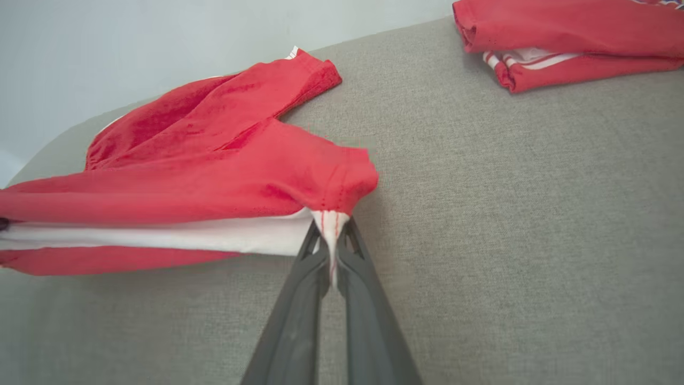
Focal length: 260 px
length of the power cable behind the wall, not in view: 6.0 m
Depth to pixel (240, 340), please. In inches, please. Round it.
7
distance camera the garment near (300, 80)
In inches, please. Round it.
11
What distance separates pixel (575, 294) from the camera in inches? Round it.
5
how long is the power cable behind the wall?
the power cable behind the wall is 6.0 m long.
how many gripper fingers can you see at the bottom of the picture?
two fingers
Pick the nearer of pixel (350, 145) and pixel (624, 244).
pixel (624, 244)
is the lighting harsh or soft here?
the lighting is soft and fairly even, with no harsh shadows.
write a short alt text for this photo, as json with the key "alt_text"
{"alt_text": "a gripper pinching a red and white piece of clothing on a grey surface, with another folded red item nearby"}
